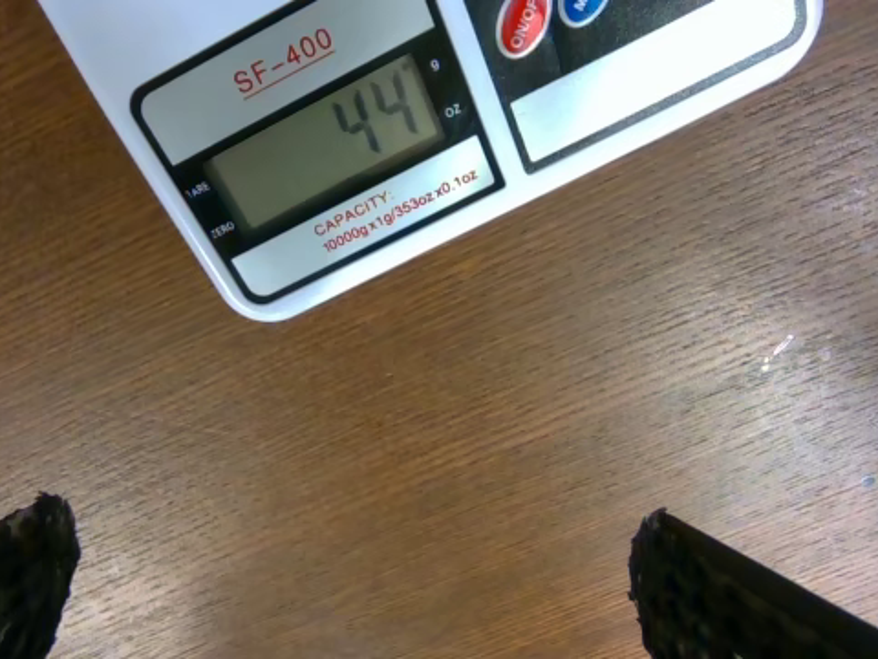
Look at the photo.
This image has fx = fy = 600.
Current distance from fingertips to the scale at (x=328, y=147) (centimetres)?
approximately 8.6 cm
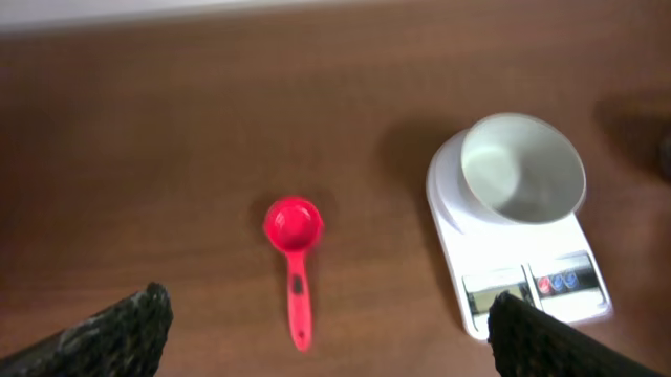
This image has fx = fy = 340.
Current distance from fingertips to the bowl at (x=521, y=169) (centimetres)?
approximately 36.2 cm
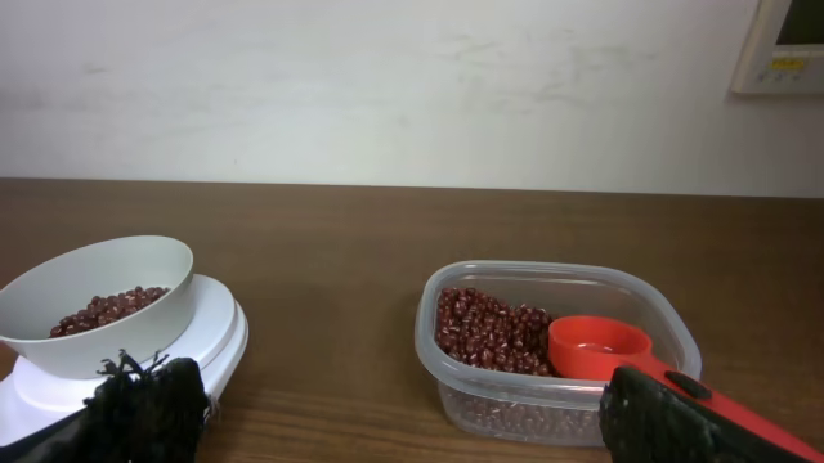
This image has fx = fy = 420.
Current distance from fingertips to the bowl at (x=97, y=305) (centimetres)?
approximately 33.2 cm
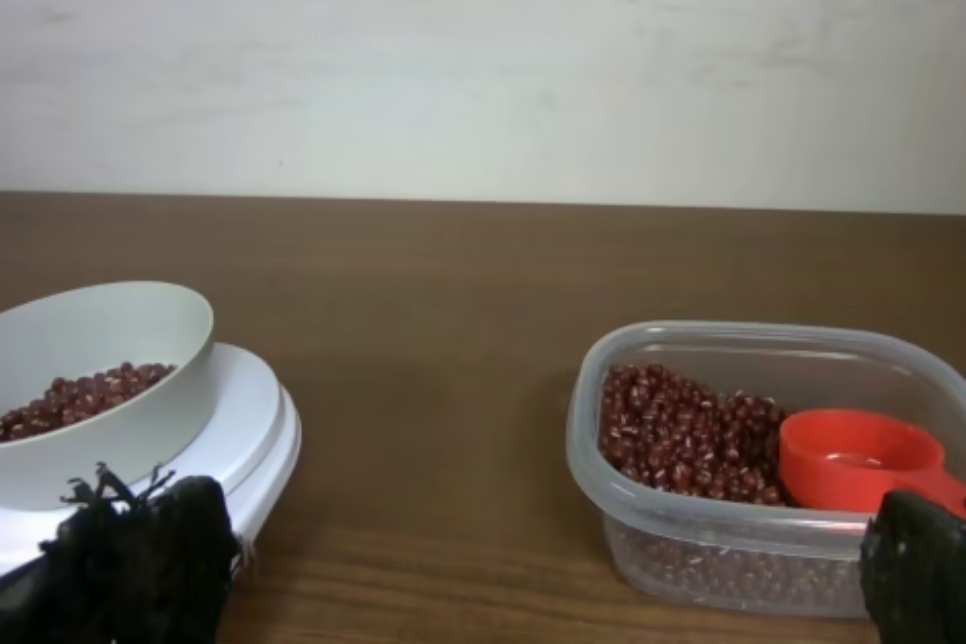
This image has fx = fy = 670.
Current distance from fingertips to the tub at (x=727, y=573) (centimetres)?
approximately 18.3 cm
